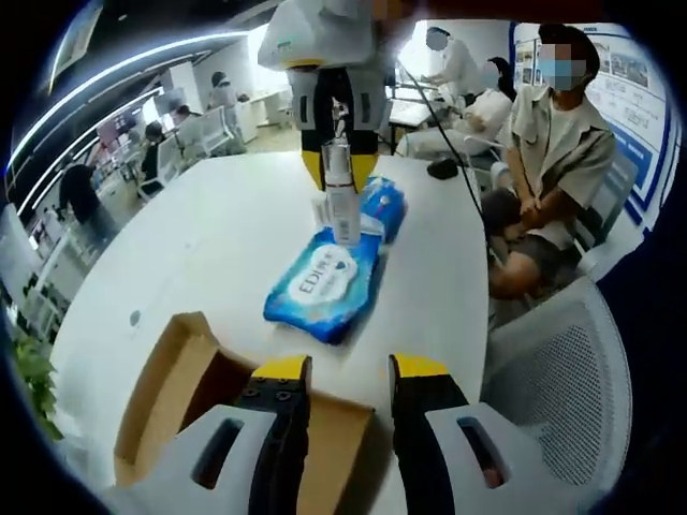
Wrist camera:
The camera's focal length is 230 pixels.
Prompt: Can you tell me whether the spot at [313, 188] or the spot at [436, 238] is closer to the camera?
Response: The spot at [436, 238]

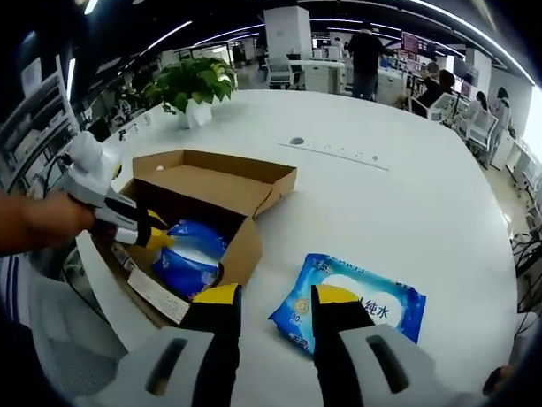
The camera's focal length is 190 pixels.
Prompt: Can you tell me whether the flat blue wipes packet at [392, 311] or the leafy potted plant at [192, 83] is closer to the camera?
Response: The flat blue wipes packet

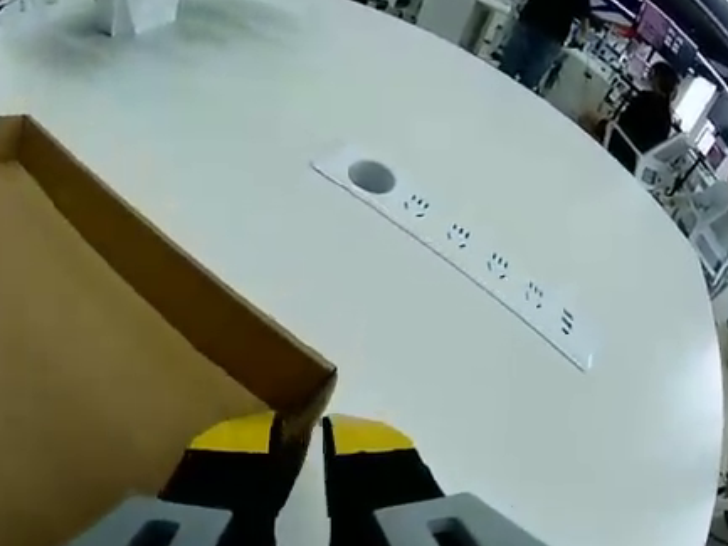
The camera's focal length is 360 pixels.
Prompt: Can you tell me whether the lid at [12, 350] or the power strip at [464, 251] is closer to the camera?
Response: The lid

